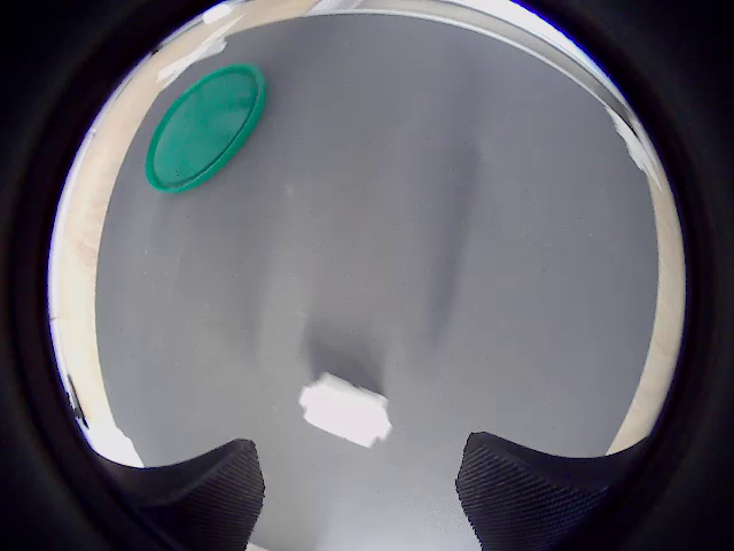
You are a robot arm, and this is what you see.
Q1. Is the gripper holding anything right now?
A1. No, its fingers are open and nothing is held between them.

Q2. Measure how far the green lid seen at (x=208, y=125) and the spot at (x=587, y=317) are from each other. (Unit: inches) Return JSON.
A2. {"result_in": 8.0}

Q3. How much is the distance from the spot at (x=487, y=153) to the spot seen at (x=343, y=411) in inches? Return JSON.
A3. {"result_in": 4.7}

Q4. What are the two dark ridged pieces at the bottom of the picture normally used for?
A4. Gripping and picking up objects

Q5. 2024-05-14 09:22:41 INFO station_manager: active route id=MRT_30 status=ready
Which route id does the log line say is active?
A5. MRT_30

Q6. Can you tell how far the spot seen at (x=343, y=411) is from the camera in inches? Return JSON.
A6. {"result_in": 4.7}

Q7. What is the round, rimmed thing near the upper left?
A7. A green plastic lid or shallow dish

